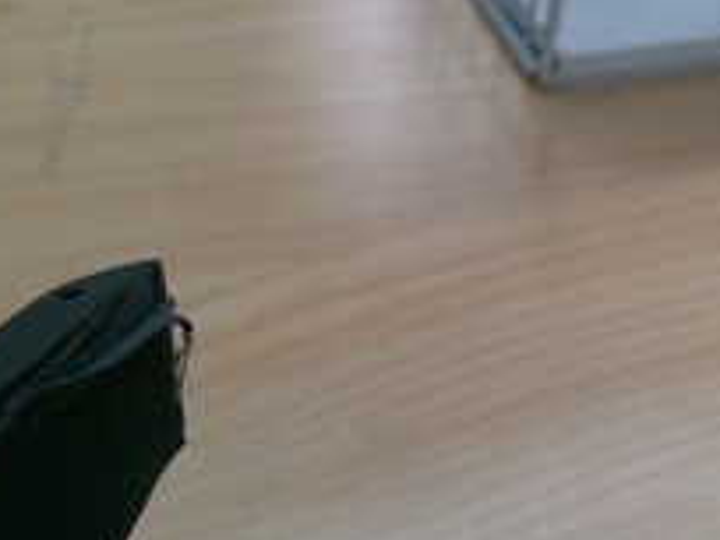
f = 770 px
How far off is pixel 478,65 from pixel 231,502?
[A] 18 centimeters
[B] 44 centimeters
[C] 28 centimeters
A
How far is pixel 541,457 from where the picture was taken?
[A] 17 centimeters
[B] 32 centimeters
A
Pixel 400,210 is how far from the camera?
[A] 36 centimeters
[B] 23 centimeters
B
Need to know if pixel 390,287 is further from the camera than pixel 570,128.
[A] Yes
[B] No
B
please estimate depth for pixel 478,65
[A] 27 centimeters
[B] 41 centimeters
A
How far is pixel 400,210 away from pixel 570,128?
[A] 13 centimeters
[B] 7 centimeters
B
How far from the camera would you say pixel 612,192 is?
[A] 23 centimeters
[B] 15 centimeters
A
